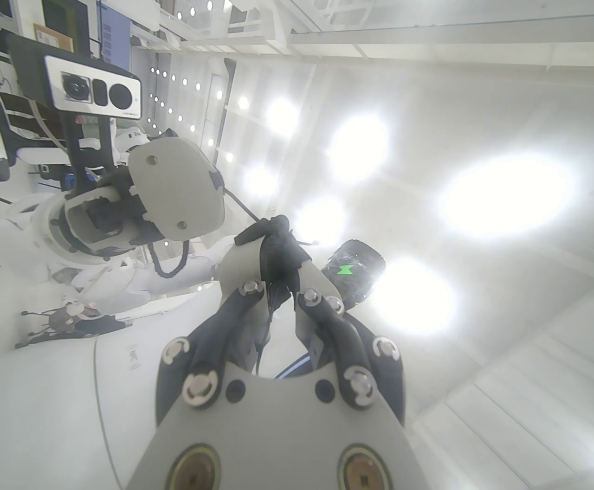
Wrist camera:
| depth diff pixel (234, 113) - pixel (456, 415) | 1.51 meters |
| pixel (111, 102)-pixel (325, 16) closer to camera | pixel (111, 102) |
| pixel (263, 61) vs pixel (67, 62) closest | pixel (67, 62) |
